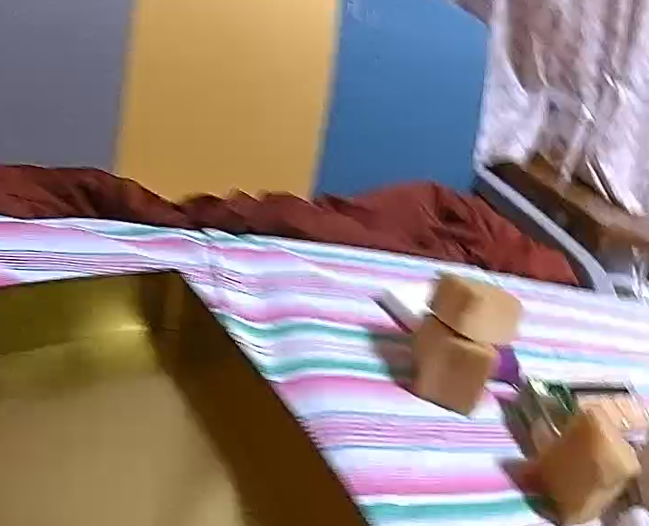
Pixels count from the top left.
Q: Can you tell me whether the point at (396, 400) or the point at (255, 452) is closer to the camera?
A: the point at (255, 452)
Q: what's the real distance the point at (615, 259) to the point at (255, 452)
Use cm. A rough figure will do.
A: about 126 cm
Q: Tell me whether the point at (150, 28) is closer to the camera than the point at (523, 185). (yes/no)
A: yes
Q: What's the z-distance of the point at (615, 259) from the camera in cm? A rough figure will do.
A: about 128 cm
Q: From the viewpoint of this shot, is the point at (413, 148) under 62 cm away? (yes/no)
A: no
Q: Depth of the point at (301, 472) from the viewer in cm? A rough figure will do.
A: about 26 cm
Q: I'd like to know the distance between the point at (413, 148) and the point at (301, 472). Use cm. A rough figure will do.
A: about 98 cm
